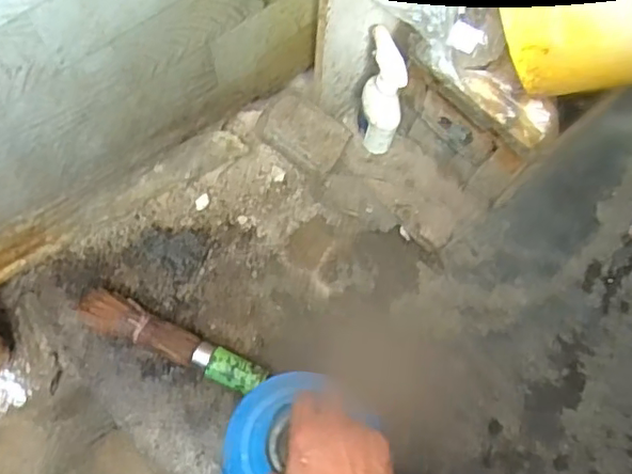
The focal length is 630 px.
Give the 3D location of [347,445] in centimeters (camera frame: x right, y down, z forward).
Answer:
(2.6, 16.9, 51.1)

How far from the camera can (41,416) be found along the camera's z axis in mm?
1061

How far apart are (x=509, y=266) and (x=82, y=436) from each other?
0.770 metres

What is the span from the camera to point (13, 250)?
92.7cm

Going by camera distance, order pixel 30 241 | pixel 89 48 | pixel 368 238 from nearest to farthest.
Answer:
pixel 89 48
pixel 30 241
pixel 368 238

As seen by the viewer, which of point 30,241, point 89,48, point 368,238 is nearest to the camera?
point 89,48

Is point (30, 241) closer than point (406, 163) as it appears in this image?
Yes

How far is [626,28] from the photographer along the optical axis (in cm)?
76.6

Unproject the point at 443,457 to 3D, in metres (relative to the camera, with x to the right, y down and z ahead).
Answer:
(0.183, 0.316, 0.904)

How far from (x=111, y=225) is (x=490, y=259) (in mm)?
618

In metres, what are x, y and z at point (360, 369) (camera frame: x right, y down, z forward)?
(0.068, 0.203, 0.963)

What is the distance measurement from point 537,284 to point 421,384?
268 millimetres

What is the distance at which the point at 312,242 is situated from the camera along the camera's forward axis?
1033 mm

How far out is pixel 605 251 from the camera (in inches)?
41.83

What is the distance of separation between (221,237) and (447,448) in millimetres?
473

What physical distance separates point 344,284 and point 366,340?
0.314ft

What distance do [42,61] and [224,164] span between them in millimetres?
421

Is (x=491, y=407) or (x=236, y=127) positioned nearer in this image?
(x=491, y=407)

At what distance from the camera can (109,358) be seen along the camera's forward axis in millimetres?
950

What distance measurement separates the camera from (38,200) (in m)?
0.846

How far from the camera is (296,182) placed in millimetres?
1071

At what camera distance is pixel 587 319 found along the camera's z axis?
102.2 centimetres

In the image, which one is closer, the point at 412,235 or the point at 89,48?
the point at 89,48
